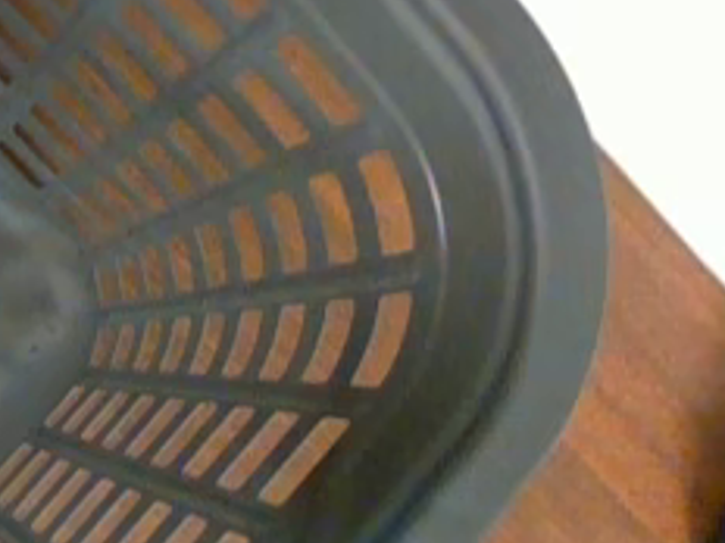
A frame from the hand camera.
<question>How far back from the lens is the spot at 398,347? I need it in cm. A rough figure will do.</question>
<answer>24</answer>
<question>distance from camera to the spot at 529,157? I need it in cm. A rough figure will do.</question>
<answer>22</answer>
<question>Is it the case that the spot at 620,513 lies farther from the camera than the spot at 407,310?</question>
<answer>Yes</answer>
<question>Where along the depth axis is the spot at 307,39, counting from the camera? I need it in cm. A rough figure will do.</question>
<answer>24</answer>
